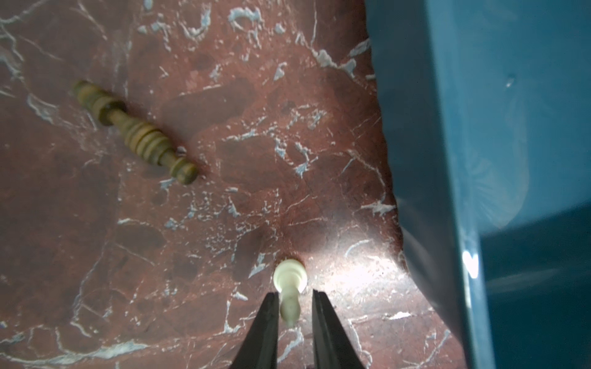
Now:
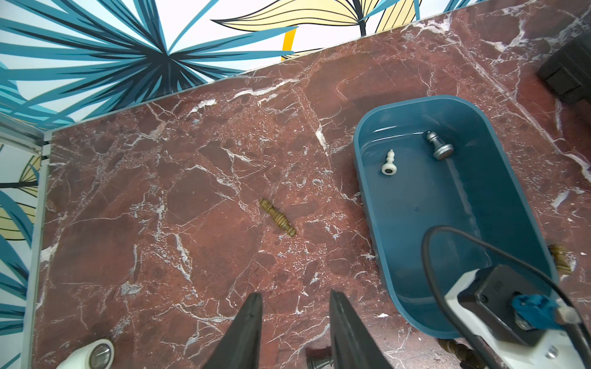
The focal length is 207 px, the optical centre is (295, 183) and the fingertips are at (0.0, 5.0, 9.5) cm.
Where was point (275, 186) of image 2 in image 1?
[123, 42]
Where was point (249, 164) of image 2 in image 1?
out of view
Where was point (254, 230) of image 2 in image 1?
[94, 174]
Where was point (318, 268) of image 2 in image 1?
[264, 245]
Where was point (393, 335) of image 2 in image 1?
[416, 344]
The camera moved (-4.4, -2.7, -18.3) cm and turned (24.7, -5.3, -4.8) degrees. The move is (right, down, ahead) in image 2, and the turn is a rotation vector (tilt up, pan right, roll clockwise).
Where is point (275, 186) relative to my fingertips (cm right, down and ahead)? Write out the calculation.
Match in image 1: (123, 42)
Lens distortion: small
Without the rotation = (123, 42) rotated by (-24.7, 5.3, 4.8) degrees = (184, 143)
Shift in x = 184 - 275 = -91 px
Pixels from centre = 184 - 295 = -111 px
Depth = (focal length * move right - pixels from centre * move ahead) / shift = (207 * (-4.4) - (-111) * (-18.3)) / (-91) = (-910.8 - 2031.3) / (-91) = -2942.1 / (-91) = 32.3 cm
Right of the camera = (x - centre x) * depth / focal length = (275 - 295) * 32.3 / 207 = -3.1 cm
Down from the camera = (y - centre y) * depth / focal length = (186 - 183) * 32.3 / 207 = 0.5 cm
From the fingertips = (right, down, depth) - fingertips = (-3.1, 0.5, 32.3) - (0.0, 5.0, 9.5) = (-3.1, -4.5, 22.8) cm
Between the fingers? no
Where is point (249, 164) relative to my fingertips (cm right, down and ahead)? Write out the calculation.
Match in image 1: out of view, so can't triangulate
Depth: about 33.0 cm
Right of the camera: about -7.3 cm
Down from the camera: about -2.7 cm
From the fingertips = (right, down, depth) - fingertips = (-7.3, -2.7, 33.0) - (0.0, 5.0, 9.5) = (-7.3, -7.7, 23.5) cm
Between the fingers? no
